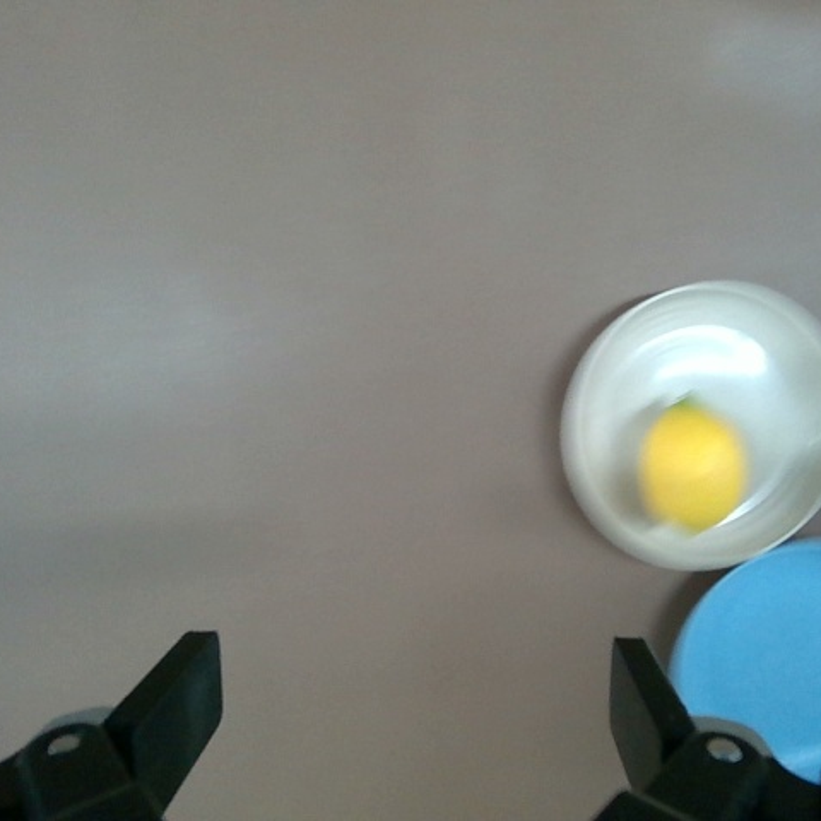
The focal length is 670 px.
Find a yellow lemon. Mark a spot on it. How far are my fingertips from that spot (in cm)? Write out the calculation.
Where the fingertips would meet: pixel (417, 668), depth ≈ 16.4 cm
Yellow lemon: pixel (693, 466), depth ≈ 41.9 cm
Ahead = object depth - fingertip depth = 41.9 - 16.4 = 25.5 cm
Right of the fingertips ≈ 15.9 cm
Down from the fingertips ≈ -3.2 cm
Total distance = √(ahead² + right² + down²) = √(25.5² + 15.9² + (-3.2)²) = 30.2 cm
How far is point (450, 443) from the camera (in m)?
0.478
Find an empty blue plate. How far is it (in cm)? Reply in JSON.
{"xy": [811, 650], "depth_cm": 49.8}
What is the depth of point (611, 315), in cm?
47.4
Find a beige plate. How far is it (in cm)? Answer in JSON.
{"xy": [770, 353], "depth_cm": 47.0}
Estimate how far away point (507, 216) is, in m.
0.465
